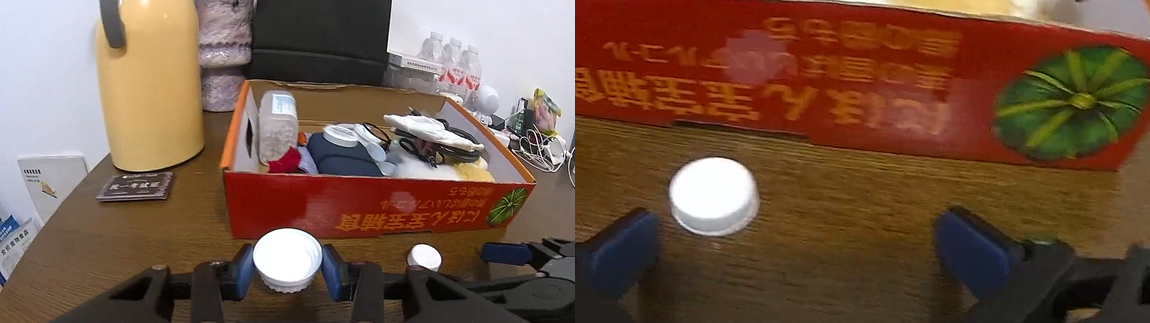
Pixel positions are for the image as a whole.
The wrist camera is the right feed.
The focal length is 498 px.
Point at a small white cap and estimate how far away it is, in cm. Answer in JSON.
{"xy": [714, 195], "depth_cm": 15.9}
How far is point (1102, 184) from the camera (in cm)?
17.3
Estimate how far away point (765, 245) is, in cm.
15.8
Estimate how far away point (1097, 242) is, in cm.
15.2
